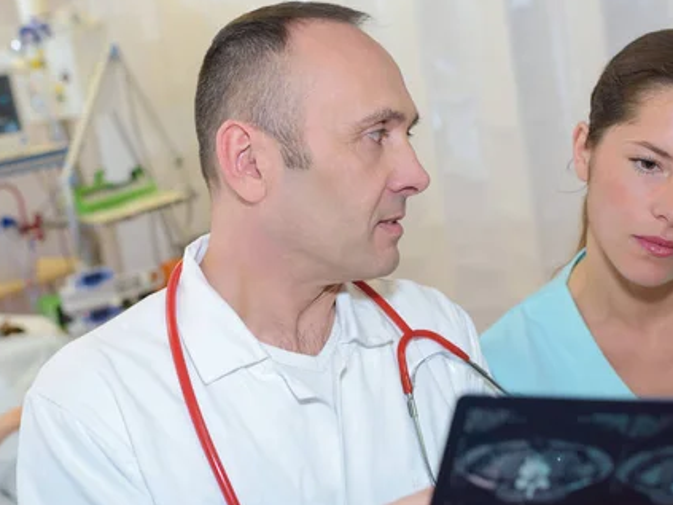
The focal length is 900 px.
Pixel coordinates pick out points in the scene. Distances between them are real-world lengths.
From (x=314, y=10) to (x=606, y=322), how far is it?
2.17 ft

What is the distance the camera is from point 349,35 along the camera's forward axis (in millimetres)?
1093

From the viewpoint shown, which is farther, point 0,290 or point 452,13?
point 0,290

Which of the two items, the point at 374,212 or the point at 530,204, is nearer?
the point at 374,212

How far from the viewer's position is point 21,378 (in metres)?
2.46

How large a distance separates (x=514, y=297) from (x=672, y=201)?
1.38 metres

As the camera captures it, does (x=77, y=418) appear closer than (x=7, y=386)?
Yes

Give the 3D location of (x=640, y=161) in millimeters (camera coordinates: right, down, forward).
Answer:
(420, -125, 1238)

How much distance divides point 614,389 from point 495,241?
4.08 feet

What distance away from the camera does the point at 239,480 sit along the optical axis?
1.04 m

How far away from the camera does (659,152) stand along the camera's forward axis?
121 centimetres

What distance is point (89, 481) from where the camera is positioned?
0.97 metres

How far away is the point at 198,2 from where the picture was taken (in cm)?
327

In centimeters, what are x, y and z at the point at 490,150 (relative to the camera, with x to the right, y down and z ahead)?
(42, -28, 245)

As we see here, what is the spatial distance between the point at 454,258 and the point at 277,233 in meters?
1.60

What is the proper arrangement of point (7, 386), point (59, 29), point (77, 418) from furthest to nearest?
point (59, 29), point (7, 386), point (77, 418)

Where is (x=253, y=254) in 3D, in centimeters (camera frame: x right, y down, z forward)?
(-10, 0, 113)

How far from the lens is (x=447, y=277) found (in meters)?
2.70

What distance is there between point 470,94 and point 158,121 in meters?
1.75

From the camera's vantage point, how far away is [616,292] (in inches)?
53.8

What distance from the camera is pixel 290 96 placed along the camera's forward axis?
3.52ft

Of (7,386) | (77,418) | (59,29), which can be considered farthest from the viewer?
(59,29)

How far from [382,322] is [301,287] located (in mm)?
150
